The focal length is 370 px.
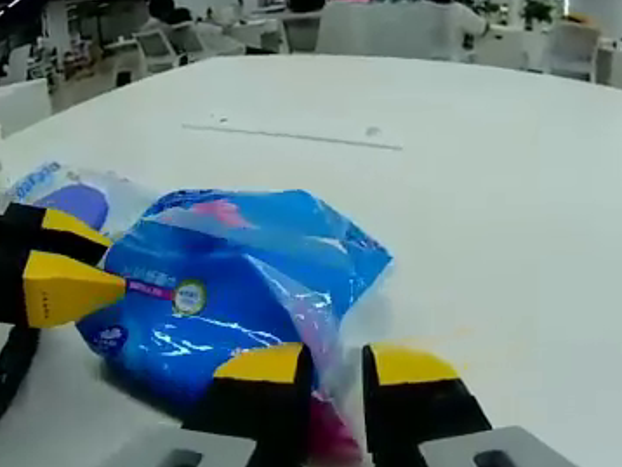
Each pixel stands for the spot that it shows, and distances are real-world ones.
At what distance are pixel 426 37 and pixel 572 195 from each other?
124.2cm

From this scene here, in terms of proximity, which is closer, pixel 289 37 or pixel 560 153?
pixel 560 153

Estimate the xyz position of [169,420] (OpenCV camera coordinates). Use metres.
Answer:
(-0.062, 0.084, 0.138)

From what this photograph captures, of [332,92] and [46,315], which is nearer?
[46,315]

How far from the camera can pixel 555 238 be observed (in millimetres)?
217

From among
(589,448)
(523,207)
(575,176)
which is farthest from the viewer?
(575,176)

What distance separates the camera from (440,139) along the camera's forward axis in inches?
14.65

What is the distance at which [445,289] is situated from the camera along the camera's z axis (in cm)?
19.6

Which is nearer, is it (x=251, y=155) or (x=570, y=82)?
(x=251, y=155)

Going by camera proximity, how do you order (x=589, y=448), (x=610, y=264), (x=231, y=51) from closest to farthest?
(x=589, y=448) → (x=610, y=264) → (x=231, y=51)

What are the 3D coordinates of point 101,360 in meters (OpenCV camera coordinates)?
(-0.109, 0.070, 0.163)

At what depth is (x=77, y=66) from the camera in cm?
424.6

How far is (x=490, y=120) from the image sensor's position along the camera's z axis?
420 mm

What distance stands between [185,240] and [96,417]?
3.86 inches

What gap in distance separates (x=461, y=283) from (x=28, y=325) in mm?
215

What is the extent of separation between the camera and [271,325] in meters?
0.131

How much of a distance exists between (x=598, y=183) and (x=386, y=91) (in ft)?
1.235

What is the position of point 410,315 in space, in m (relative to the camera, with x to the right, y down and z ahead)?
(0.051, 0.043, 0.183)

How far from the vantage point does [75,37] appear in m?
4.257

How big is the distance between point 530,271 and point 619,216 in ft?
0.422

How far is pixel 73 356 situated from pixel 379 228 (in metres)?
0.208

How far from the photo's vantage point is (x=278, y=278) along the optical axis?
5.09 inches

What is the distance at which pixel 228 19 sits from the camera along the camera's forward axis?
3.108 metres
